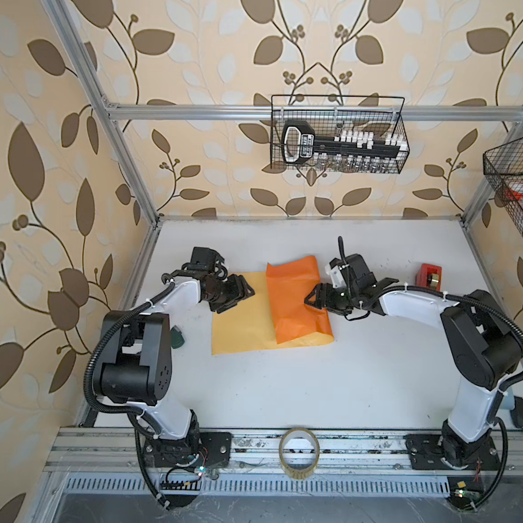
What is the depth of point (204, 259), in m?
0.76
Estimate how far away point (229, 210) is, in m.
1.24
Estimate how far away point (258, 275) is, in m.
1.07
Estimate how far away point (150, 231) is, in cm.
125.4
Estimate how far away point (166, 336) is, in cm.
49.7
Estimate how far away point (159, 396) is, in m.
0.48
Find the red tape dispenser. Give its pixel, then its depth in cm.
(428, 276), 97.9 cm
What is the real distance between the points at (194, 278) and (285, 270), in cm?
36.5
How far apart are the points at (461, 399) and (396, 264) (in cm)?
54.6
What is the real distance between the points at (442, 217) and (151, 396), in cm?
114.8
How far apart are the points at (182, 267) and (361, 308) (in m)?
0.42
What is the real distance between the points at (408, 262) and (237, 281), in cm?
59.0
